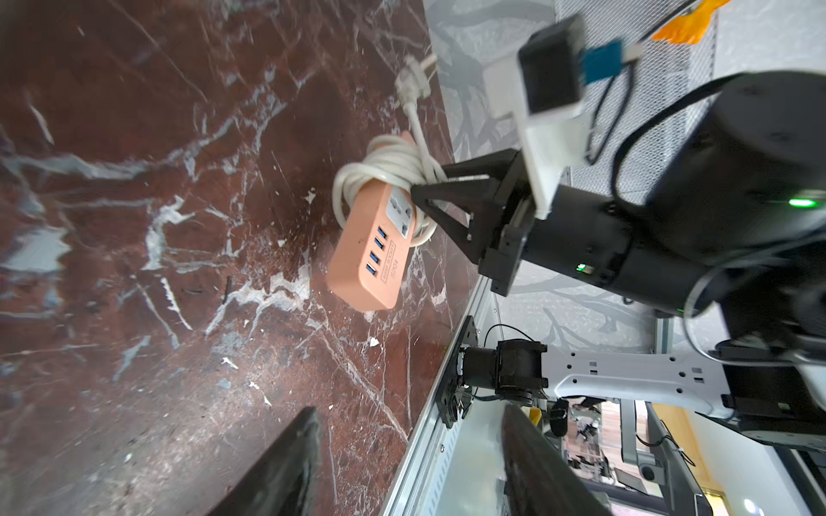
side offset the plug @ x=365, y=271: 3.2 cm left
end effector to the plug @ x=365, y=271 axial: 11.4 cm
